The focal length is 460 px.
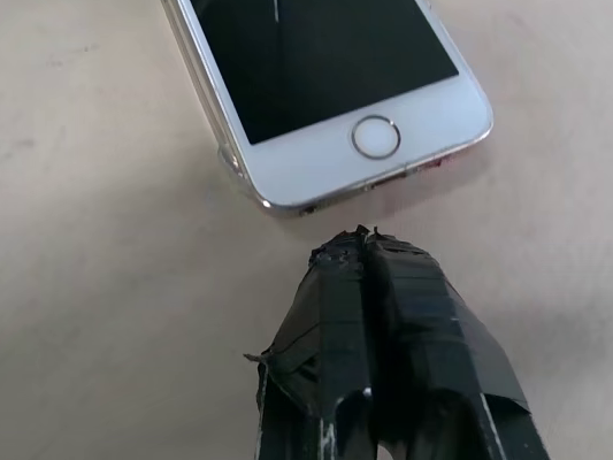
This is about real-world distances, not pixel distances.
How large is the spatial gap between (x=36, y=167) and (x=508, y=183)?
0.118 m

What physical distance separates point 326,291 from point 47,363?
0.217ft

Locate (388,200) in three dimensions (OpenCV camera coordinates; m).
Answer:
(0.020, -0.007, 0.111)

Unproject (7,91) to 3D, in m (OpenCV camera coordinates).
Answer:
(-0.076, -0.035, 0.115)

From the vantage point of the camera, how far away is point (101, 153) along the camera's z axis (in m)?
0.111

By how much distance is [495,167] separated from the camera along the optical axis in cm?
11.6

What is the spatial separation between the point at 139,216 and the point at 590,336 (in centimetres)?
10.9

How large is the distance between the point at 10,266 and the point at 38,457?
0.041 m

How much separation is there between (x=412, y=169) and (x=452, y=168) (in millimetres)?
15

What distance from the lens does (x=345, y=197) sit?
0.350 ft

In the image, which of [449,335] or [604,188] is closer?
[449,335]

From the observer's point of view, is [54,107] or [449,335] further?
[54,107]

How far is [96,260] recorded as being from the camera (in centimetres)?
10.4

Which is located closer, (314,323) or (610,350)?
(314,323)

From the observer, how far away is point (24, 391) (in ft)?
0.311

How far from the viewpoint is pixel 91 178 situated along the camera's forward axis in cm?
11.0

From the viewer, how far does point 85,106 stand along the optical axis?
0.114 m

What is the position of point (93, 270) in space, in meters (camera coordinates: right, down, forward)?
(-0.048, 0.009, 0.103)

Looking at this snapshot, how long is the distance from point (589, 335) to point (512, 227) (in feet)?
0.099

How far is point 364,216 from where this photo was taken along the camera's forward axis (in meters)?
0.110

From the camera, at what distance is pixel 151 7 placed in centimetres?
12.2
